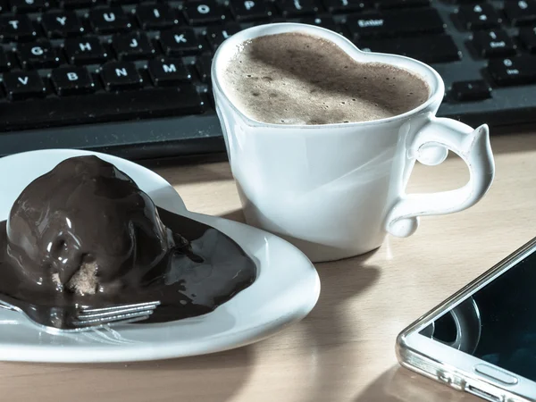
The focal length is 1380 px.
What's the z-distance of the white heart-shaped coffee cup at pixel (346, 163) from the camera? 44.7cm or so.
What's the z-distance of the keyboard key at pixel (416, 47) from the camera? 55.1cm or so.
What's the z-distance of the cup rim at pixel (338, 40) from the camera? 49.4cm or so.
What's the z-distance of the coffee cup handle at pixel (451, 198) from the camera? 45.6cm or so.
